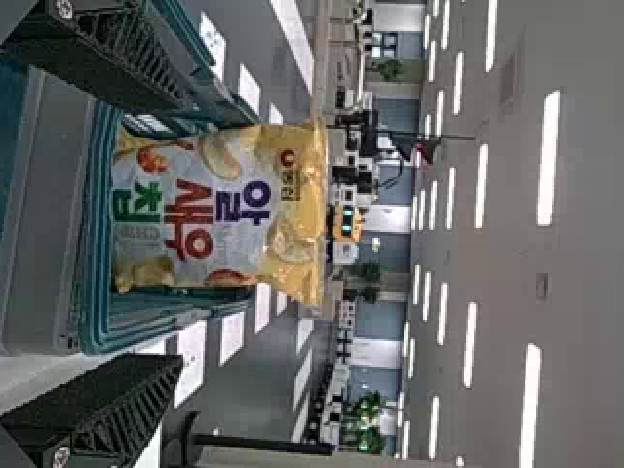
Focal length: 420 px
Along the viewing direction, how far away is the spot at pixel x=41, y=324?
around 198 millimeters
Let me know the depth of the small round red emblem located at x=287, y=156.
around 409 millimeters
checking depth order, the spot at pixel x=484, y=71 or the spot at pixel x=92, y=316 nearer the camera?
the spot at pixel x=92, y=316
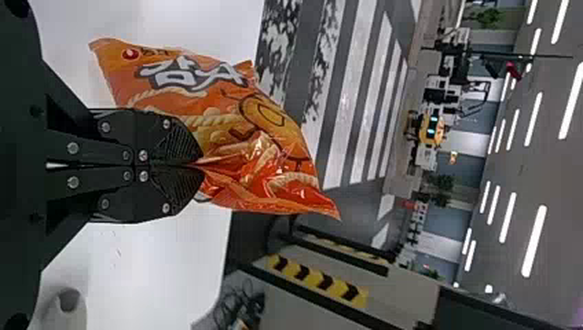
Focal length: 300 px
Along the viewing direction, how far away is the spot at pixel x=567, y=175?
around 4380 millimeters
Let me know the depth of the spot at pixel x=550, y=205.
around 4752 millimeters
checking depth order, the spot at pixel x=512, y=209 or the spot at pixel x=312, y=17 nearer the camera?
the spot at pixel x=312, y=17
